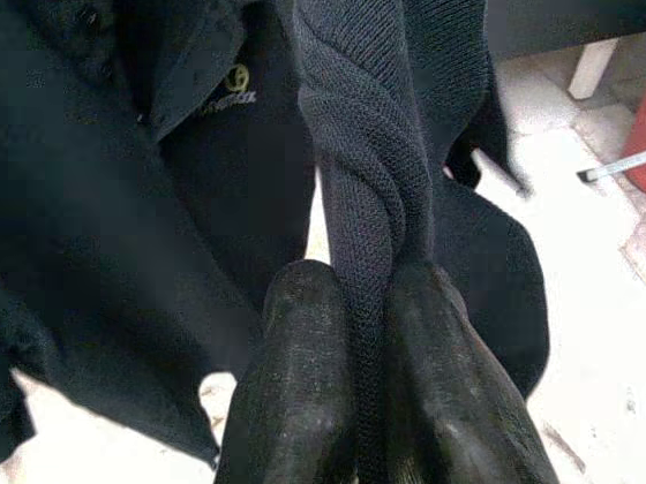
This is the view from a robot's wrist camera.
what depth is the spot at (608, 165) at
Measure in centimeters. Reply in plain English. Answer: Seen from the camera, the spot at (608, 165) lies at a depth of 96.9 cm.
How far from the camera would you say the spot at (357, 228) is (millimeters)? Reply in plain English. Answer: The camera is separated from the spot at (357, 228) by 83 mm.
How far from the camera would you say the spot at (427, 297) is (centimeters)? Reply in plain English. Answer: The z-distance from the camera to the spot at (427, 297) is 7.3 cm.
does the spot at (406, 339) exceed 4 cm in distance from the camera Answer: Yes
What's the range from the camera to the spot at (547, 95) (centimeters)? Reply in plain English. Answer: The distance from the camera to the spot at (547, 95) is 113.7 cm.
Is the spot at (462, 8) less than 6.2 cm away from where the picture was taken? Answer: No
